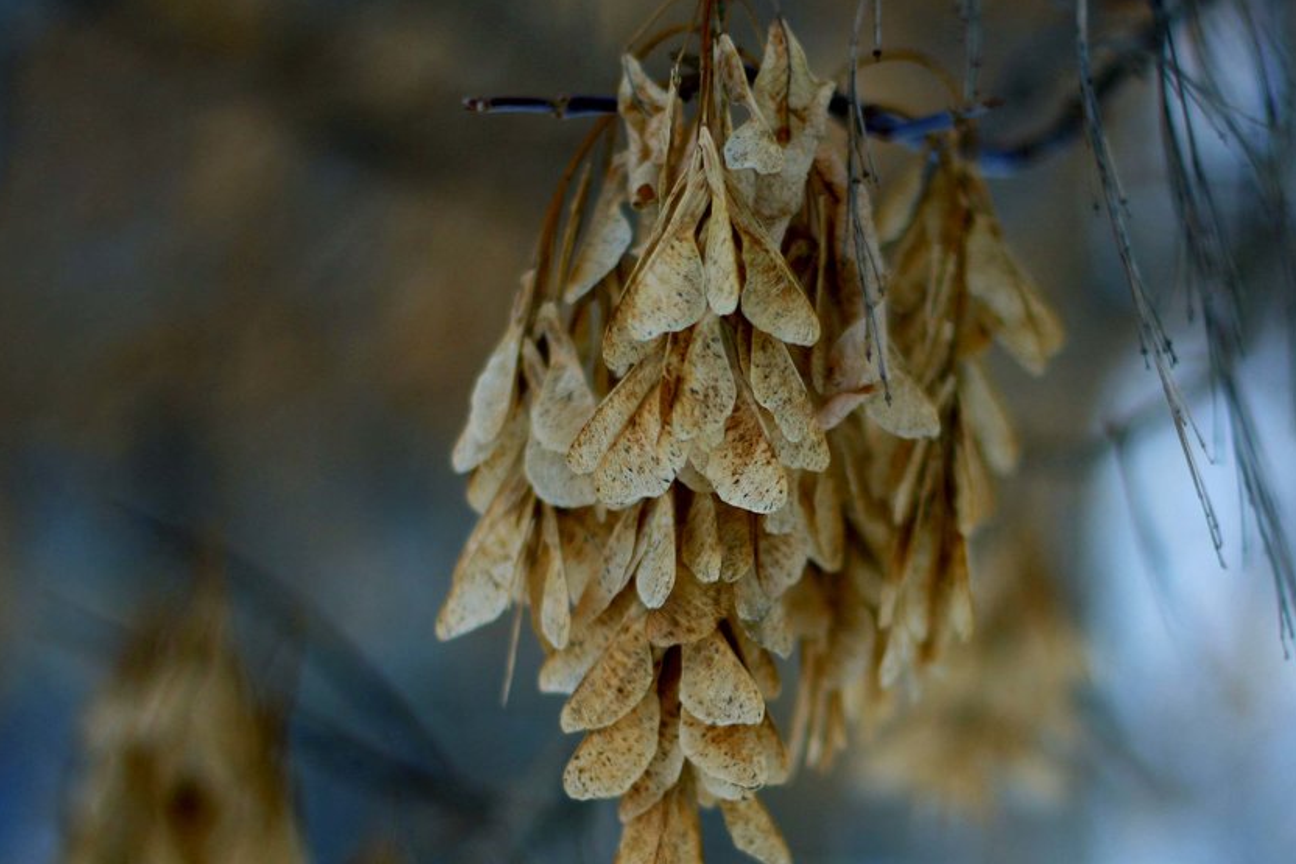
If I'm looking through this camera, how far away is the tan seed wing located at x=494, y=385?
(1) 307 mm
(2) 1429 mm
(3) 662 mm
1
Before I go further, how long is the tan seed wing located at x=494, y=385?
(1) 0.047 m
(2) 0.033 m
2
